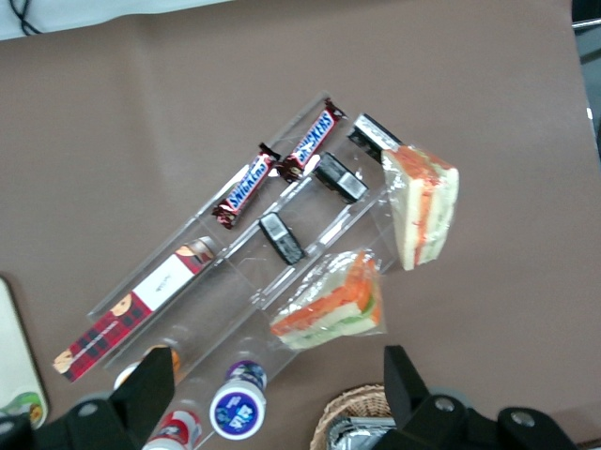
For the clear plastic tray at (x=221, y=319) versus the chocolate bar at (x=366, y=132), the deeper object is the clear plastic tray.
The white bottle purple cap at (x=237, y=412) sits 0.366 metres from the camera.
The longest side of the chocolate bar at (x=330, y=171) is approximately 0.067 metres.
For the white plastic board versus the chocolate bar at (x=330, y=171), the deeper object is the white plastic board.
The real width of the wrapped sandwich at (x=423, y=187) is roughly 0.068 metres.
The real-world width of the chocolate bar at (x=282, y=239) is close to 0.028 metres.
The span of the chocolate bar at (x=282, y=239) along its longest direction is 0.070 metres.
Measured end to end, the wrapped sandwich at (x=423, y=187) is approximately 0.137 metres.
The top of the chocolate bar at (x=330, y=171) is 0.143 metres above the table.
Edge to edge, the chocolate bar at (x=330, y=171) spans 0.031 metres.
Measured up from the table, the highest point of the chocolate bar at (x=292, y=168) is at 0.048 metres.
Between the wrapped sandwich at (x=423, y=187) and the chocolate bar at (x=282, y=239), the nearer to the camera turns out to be the wrapped sandwich.
